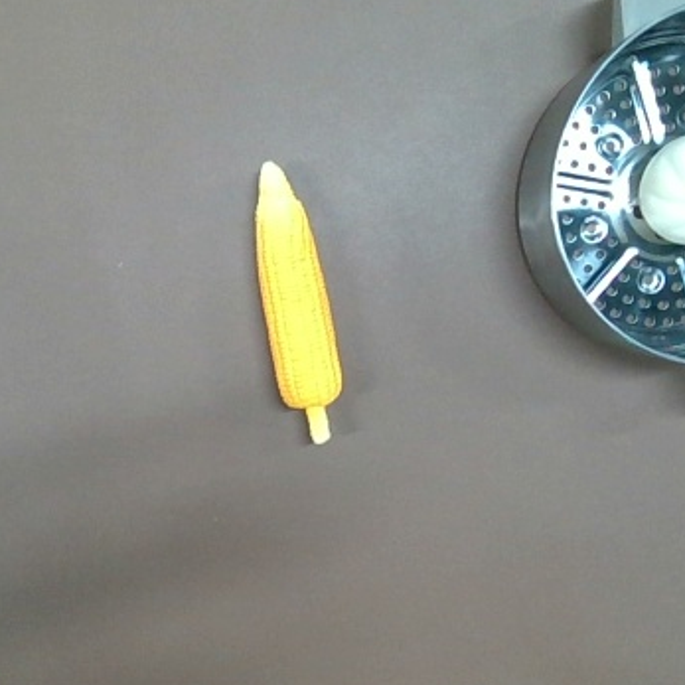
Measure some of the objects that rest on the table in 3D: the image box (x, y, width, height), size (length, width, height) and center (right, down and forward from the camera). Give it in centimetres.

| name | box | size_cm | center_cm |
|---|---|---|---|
| yellow corn cob | [255, 162, 87, 282] | [20.2, 4.8, 4.3] | [-3.5, -2.8, 57.8] |

